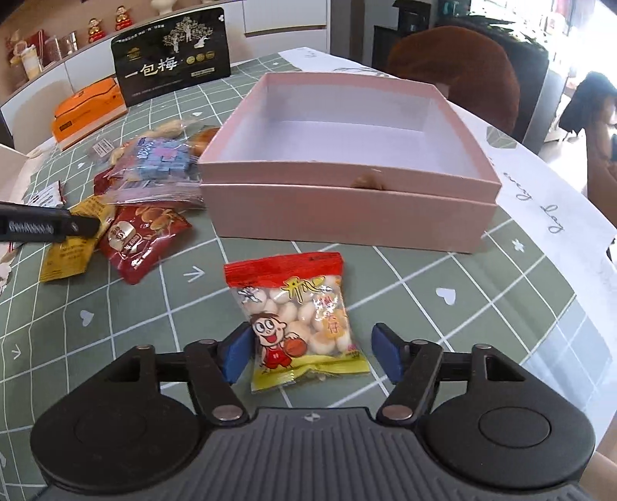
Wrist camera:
Looking through the camera, the open pink box near (347, 208) is about 18.0 cm away.
The z-distance from the camera to the point at (485, 247) is 20.7 cm.
The photo places the point at (483, 308) at a depth of 17.4 cm.
The camera's distance to the point at (526, 212) comes out to 23.6 cm.
Judging by eye, the point at (390, 279) is 19.0 cm from the camera.
Looking through the camera, the point at (288, 47) is about 113.2 cm away.
